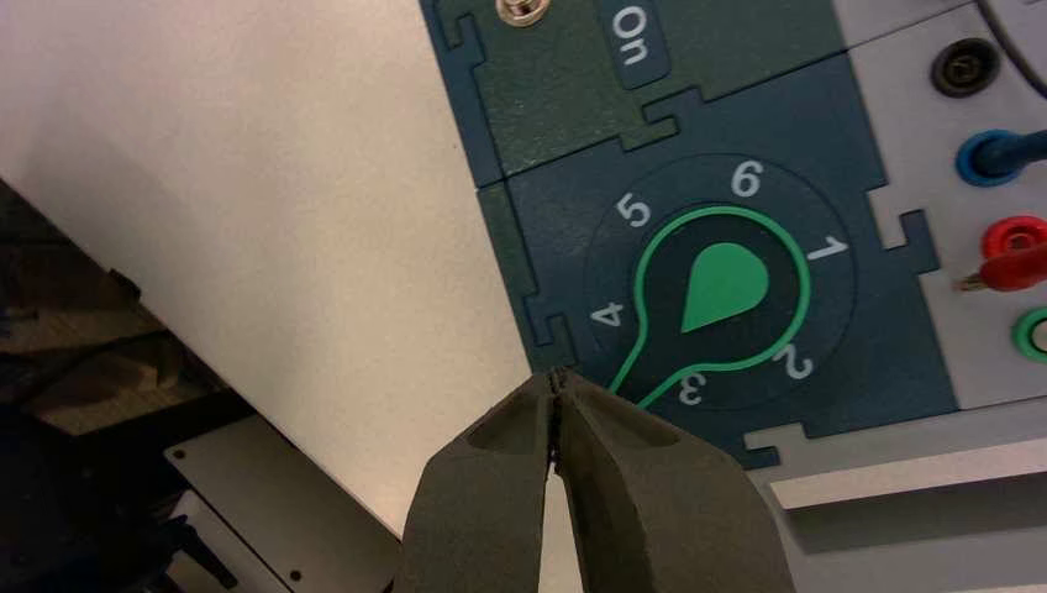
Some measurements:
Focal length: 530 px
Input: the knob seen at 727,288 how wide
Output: 2.0 centimeters
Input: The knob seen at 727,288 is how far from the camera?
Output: 13.2 centimeters
